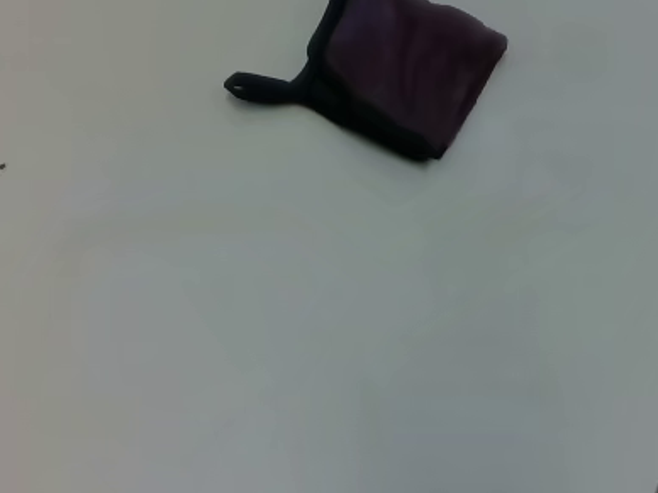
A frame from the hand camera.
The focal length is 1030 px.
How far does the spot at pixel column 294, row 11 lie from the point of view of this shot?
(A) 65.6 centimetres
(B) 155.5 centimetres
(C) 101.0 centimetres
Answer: A
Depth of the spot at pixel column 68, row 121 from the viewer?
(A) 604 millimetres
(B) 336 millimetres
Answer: A
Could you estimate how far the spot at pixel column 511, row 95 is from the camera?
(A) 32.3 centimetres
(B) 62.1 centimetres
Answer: B
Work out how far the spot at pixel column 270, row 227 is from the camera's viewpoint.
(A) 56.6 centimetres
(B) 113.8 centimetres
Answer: A
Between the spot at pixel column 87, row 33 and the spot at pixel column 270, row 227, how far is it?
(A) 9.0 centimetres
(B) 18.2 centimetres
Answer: B
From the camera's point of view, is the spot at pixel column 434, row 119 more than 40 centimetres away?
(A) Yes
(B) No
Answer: A
